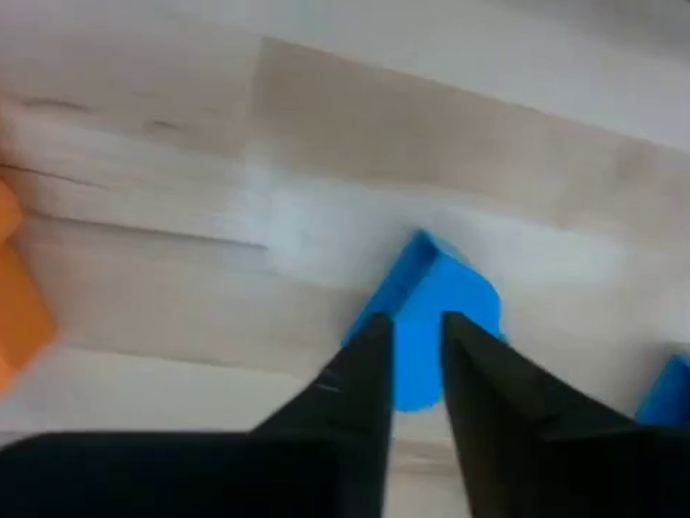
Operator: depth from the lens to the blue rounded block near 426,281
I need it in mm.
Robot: 163 mm
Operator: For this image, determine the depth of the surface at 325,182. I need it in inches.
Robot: 7.1 in
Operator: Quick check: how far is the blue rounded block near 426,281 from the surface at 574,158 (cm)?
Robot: 8.4 cm
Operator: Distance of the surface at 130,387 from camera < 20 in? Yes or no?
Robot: yes
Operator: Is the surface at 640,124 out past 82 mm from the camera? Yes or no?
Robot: yes
